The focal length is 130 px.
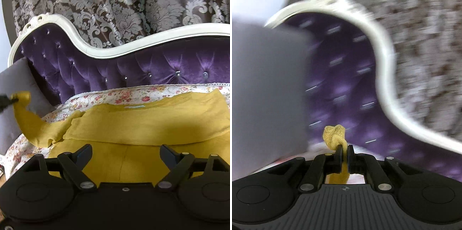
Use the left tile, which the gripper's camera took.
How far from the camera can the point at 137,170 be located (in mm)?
183

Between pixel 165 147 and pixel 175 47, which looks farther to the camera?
pixel 175 47

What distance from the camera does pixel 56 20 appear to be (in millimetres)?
494

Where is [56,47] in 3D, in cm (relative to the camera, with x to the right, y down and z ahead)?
(-28.7, -32.2, 53.4)

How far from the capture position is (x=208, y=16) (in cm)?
22.7

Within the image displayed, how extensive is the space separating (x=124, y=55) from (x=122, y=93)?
14.8cm

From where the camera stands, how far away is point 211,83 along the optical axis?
279mm

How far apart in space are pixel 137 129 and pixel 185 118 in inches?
3.84

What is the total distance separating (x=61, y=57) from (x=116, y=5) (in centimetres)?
35.0

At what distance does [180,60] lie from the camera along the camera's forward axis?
0.316m

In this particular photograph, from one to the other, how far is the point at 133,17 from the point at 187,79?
26.9cm

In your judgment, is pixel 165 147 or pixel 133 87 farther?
pixel 133 87

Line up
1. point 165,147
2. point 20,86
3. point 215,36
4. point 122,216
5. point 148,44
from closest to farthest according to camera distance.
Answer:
point 122,216, point 165,147, point 215,36, point 148,44, point 20,86

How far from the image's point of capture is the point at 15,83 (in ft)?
1.544

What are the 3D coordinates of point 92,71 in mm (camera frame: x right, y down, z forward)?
(-97, -181, 531)

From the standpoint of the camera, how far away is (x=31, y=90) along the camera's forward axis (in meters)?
0.513

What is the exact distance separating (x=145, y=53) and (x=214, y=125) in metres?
0.305

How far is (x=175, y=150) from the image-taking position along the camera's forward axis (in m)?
0.184

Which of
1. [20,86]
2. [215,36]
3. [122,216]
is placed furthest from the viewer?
[20,86]

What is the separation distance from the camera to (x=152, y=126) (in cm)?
24.9

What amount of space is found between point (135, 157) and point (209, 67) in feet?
1.003

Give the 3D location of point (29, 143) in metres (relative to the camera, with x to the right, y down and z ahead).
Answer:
(-0.303, 0.097, 0.384)

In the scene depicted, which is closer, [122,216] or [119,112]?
[122,216]
